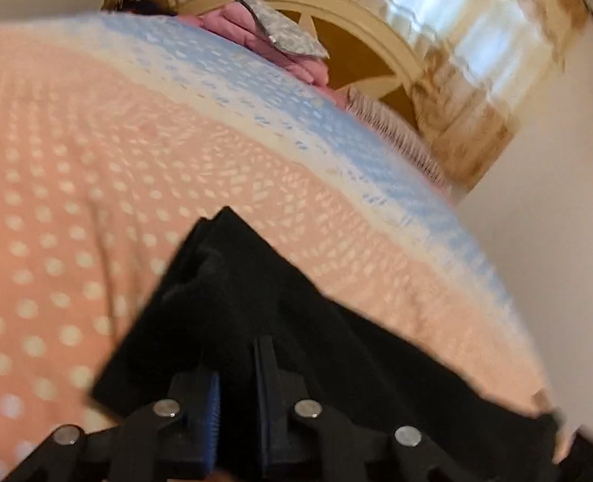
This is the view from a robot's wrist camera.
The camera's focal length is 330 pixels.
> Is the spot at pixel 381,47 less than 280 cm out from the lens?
Yes
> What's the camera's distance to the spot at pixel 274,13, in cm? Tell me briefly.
The camera is 115.9 cm from the spot at pixel 274,13.
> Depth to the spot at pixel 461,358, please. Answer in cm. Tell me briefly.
32.4 cm or so.
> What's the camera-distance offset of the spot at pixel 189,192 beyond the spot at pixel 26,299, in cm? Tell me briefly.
by 13.3 cm
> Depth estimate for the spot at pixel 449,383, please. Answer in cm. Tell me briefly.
The camera is 24.0 cm from the spot at pixel 449,383.
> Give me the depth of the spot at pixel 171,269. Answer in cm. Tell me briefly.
16.9 cm, roughly.
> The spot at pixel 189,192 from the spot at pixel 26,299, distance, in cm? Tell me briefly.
The distance is about 15.2 cm.
